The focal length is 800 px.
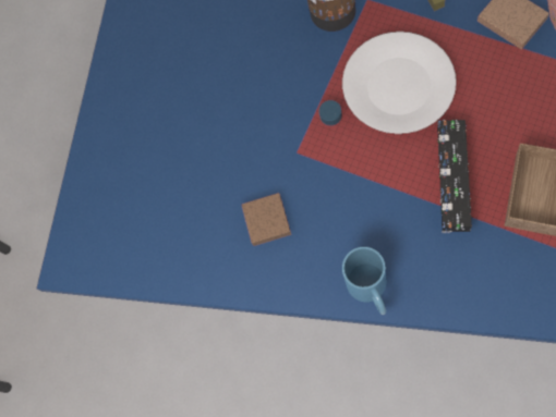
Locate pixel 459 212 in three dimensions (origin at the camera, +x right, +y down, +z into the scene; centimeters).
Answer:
(30.2, 0.8, 132.3)

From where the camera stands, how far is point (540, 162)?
1361mm

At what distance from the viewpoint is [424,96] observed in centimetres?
142.8

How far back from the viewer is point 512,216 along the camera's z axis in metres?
1.34

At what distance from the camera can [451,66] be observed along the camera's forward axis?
1.42 m

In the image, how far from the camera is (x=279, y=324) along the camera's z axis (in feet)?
7.03

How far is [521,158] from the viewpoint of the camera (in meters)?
1.37

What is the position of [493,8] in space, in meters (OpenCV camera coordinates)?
(0.397, -0.370, 1.443)

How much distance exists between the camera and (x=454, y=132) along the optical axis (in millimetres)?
1367

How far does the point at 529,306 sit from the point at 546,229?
0.13 m

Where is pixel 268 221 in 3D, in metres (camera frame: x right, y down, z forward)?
(-0.016, 0.022, 1.382)

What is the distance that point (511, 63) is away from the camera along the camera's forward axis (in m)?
1.43

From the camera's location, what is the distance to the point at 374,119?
141.7 cm
